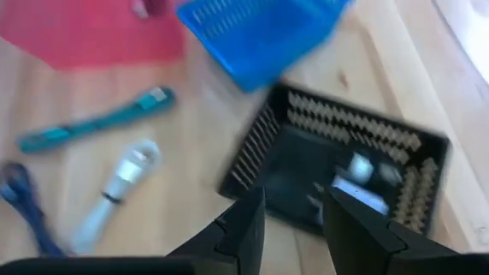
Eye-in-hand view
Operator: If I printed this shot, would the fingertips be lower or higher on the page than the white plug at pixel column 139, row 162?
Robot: Lower.
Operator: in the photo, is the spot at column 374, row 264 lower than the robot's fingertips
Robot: Yes.
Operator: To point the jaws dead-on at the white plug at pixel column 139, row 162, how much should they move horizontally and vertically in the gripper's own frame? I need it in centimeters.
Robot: 13.8 centimeters left / 4.7 centimeters down.
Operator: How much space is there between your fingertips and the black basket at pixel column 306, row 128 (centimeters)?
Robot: 17.3 centimeters.
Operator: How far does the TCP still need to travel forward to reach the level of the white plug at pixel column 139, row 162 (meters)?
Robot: 0.149 meters.
